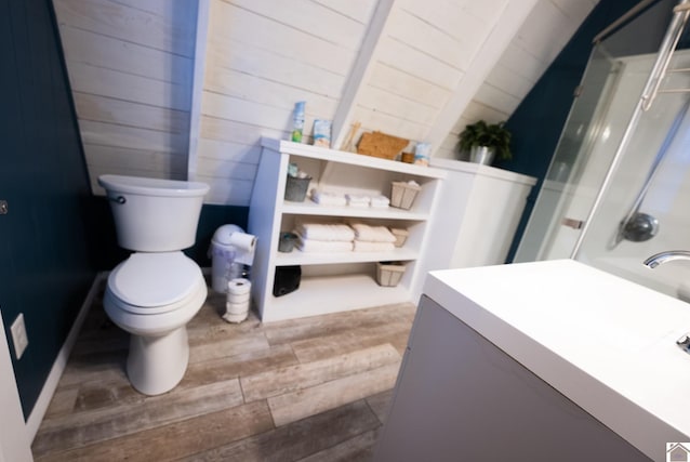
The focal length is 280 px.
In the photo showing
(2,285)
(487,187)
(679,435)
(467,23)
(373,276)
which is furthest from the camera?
(373,276)

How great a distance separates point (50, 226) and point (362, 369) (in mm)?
1467

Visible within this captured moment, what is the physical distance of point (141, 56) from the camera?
1206mm

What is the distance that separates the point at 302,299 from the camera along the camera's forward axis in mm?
1824

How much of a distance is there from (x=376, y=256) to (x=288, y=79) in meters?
1.20

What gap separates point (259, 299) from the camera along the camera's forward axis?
1691 millimetres

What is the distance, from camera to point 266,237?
1.57m

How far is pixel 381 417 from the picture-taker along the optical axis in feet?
3.96

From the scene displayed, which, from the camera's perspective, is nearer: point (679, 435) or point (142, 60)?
point (679, 435)

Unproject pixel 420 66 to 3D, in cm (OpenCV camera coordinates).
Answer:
(42, -93, 157)

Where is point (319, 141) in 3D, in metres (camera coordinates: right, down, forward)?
(-0.14, -0.51, 1.59)

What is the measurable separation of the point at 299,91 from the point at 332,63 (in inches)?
8.8

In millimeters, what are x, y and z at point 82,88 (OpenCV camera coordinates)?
(-1150, -626, 1224)

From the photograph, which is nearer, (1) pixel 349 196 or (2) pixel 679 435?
(2) pixel 679 435

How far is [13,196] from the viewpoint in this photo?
837 mm

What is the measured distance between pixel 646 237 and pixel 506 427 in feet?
5.15

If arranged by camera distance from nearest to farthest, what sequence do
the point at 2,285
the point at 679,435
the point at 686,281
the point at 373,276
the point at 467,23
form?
the point at 679,435 → the point at 2,285 → the point at 686,281 → the point at 467,23 → the point at 373,276

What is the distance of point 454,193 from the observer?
6.23ft

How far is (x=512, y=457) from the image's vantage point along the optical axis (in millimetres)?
477

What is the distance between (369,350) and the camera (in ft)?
5.21

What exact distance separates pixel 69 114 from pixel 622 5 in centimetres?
300

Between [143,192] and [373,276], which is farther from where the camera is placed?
[373,276]

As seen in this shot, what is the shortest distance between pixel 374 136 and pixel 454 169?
0.59 metres
